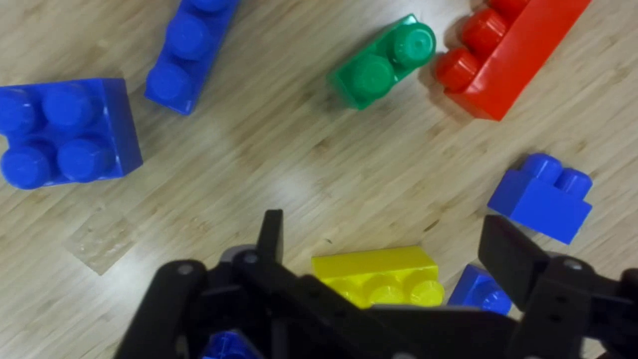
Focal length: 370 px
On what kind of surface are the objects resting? A light wood-grain surface
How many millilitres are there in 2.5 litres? 2500 millilitres
Going by depth from the camera, is the red brick at column 518, row 60 the nearer one relative to pixel column 205, row 312? No
the depth at pixel column 115, row 167? In m, please. 0.232
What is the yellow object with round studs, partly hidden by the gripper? It is a yellow toy building brick.
I'd like the distance from the camera to pixel column 612, row 200. In m, please. 0.343
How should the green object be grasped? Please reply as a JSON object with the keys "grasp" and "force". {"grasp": "close the jaws on two opposite flat sides", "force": "gentle but firm"}
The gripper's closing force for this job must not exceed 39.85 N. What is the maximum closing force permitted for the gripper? The maximum permitted closing force is 39.85 N.
